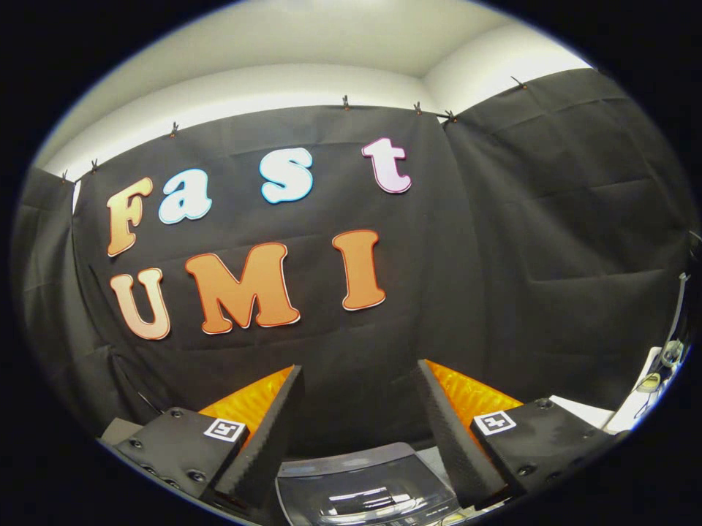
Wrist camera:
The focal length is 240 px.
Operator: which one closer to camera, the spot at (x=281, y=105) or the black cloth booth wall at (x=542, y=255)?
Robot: The black cloth booth wall at (x=542, y=255).
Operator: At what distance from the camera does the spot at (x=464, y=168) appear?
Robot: 100.6 centimeters.
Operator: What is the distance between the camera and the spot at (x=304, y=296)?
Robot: 81.0 centimeters.
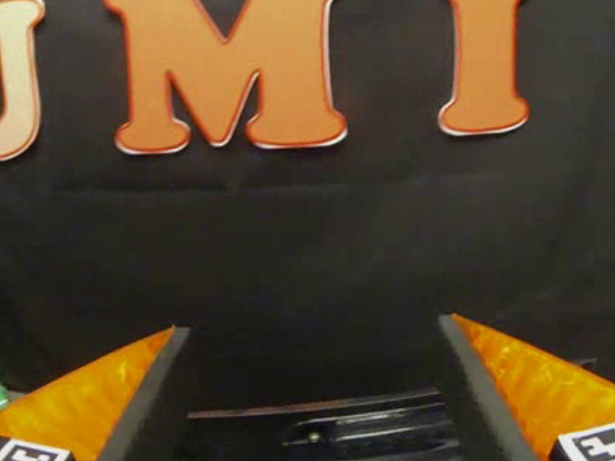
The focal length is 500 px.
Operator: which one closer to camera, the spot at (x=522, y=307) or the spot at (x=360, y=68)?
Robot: The spot at (x=360, y=68).
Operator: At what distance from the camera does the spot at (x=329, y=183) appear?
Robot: 81.6 centimeters.
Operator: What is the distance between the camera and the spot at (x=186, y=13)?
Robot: 68.3 centimeters.
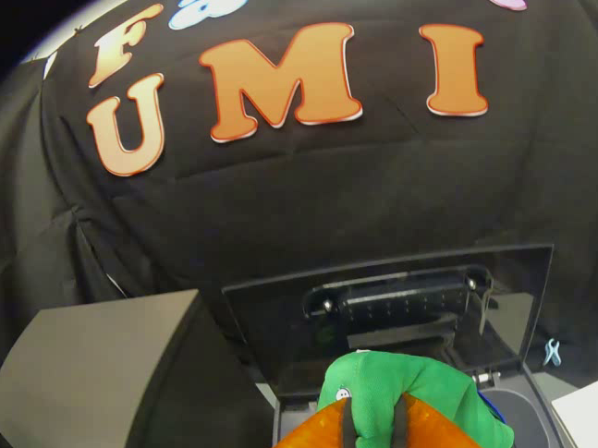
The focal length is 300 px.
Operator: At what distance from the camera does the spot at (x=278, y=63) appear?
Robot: 64.1 centimeters.
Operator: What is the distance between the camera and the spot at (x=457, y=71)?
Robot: 60.0 centimeters.
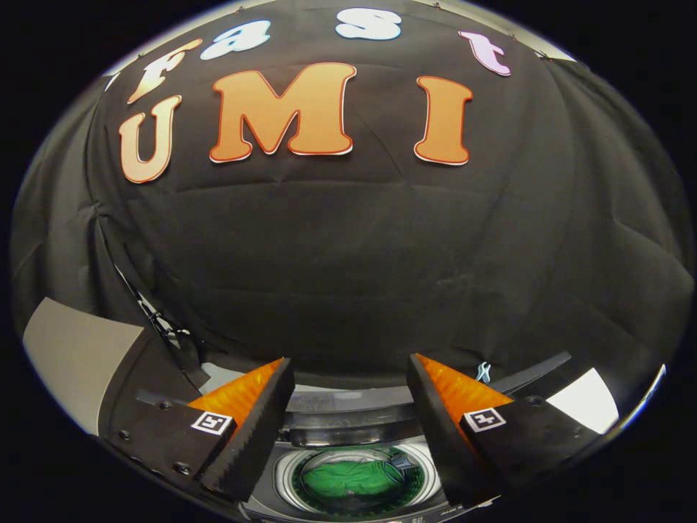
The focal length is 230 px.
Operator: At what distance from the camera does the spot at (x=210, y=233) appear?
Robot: 60.7 centimeters.
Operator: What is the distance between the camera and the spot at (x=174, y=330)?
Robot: 83.2 centimeters.
